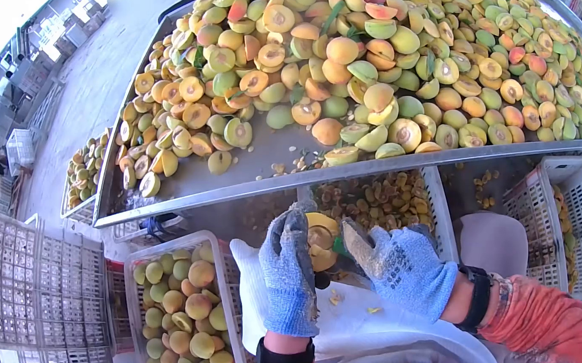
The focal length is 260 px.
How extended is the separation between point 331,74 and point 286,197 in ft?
1.71

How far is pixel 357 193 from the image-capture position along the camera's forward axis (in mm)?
707

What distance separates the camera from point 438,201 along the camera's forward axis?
565 mm

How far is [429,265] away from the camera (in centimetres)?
22.4

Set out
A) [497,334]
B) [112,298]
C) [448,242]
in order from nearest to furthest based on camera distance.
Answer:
1. [497,334]
2. [448,242]
3. [112,298]

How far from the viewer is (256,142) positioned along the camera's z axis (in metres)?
0.58

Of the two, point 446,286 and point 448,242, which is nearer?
point 446,286

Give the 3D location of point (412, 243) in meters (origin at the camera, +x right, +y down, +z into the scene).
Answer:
(0.121, 0.060, 0.233)

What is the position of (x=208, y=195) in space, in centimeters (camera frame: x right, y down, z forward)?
(-16.0, 2.4, 48.8)

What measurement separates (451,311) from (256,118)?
1.807 feet

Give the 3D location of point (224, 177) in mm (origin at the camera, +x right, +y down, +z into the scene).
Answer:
(-145, -10, 555)

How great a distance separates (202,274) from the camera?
23.26 inches

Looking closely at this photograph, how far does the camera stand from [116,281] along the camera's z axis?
2.236 feet

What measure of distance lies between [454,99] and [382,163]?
0.26 m

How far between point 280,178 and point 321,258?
0.735 ft

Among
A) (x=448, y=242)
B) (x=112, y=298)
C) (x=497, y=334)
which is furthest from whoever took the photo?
(x=112, y=298)

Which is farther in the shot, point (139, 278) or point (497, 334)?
point (139, 278)

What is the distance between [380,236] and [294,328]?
13.2 cm

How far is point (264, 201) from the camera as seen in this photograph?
2.985ft

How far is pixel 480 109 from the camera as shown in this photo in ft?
1.46

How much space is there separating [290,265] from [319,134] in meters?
0.33

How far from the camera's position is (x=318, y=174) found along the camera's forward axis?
446 mm
